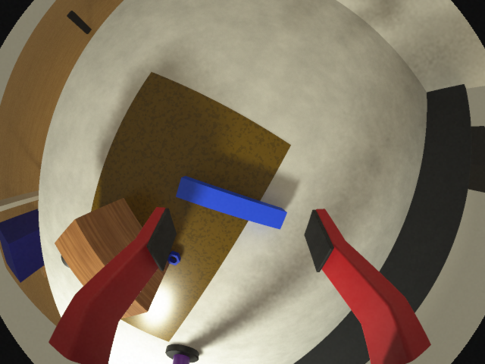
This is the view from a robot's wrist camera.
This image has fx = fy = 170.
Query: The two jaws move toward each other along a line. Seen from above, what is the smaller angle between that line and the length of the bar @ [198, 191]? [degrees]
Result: 19
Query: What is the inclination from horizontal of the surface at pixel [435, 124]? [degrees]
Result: 90
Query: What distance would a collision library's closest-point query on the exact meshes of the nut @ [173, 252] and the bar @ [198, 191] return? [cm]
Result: 9.4
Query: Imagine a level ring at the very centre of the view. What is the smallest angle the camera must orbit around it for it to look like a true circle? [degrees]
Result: 10
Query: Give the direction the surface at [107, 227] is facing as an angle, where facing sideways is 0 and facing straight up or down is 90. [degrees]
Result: 0
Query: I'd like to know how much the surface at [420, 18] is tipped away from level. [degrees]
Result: 90
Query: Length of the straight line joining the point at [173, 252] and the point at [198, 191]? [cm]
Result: 11.3
